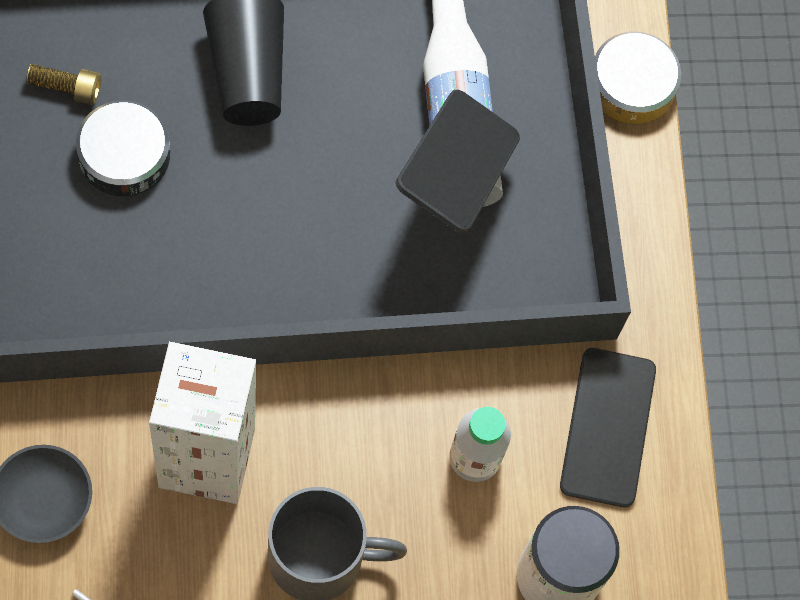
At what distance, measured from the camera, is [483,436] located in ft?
5.82

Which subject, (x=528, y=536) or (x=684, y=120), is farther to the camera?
(x=684, y=120)

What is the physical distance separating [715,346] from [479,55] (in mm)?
1014

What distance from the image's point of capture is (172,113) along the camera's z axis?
196.5 centimetres

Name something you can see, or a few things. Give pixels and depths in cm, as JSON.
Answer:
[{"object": "bolt", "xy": [67, 82], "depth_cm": 194.5}, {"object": "can", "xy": [636, 77], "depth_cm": 197.6}]

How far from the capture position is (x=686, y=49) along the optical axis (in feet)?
9.87

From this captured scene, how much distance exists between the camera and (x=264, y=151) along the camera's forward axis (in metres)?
1.96

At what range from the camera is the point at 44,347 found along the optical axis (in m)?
1.80

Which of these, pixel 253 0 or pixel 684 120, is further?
pixel 684 120

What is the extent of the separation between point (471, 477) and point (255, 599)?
218 millimetres

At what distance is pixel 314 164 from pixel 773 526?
3.560ft

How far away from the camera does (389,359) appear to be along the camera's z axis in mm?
1899

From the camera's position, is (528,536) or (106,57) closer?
(528,536)

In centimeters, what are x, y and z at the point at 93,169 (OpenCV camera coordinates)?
(-27.9, -11.9, 190.2)

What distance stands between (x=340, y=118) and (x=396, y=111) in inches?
2.12

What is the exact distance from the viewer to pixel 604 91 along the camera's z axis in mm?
1970

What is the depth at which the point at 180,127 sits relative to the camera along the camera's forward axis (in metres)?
1.96

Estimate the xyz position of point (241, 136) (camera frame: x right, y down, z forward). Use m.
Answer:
(-0.149, -0.153, 1.962)
